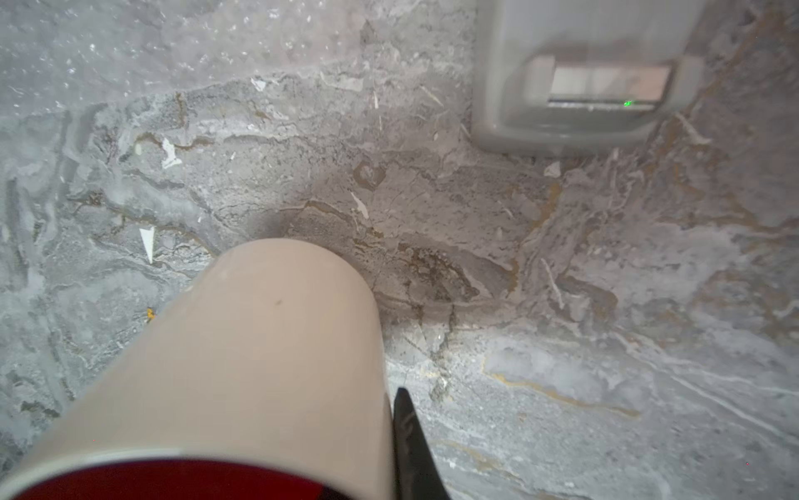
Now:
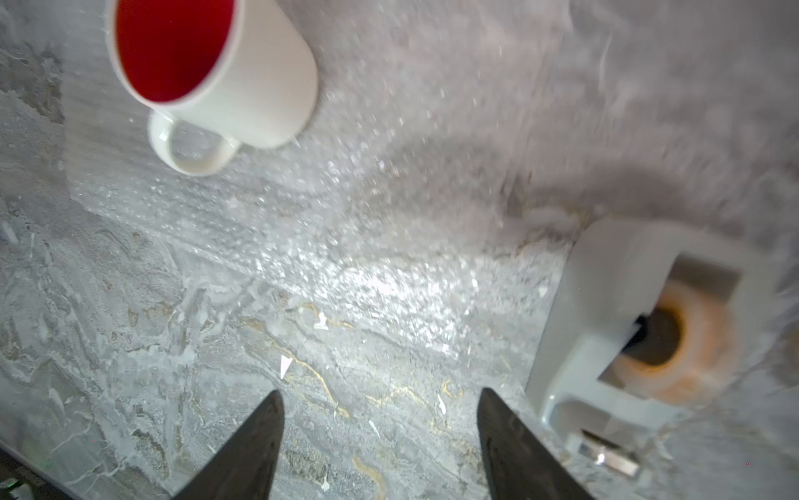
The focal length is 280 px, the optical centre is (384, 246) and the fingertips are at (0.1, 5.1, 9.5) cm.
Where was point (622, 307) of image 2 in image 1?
out of view
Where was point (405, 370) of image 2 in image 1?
[299, 175]
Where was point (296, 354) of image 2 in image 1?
[156, 219]
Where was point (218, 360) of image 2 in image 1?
[70, 272]
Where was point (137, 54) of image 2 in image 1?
out of view
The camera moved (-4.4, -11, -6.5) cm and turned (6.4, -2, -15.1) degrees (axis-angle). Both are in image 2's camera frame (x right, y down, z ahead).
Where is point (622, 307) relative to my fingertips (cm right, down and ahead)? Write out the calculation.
Same point in image 1: out of view, so can't triangulate
Estimated depth: about 13.0 cm
Right of the camera: about 11.1 cm
Down from the camera: about 2.6 cm
From the fingertips = (right, down, depth) - fingertips = (11.1, 2.6, 13.0) - (0.1, 5.1, 9.5) = (11.0, -2.5, 3.5) cm
Between the fingers? no
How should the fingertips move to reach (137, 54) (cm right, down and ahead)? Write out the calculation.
Same point in image 1: out of view, so can't triangulate
Estimated depth: about 15.2 cm
Right of the camera: about -13.4 cm
Down from the camera: about -9.7 cm
From the fingertips = (right, down, depth) - fingertips = (-13.4, -9.7, 15.2) - (0.1, 5.1, 9.5) = (-13.5, -14.8, 5.7) cm
Between the fingers? no
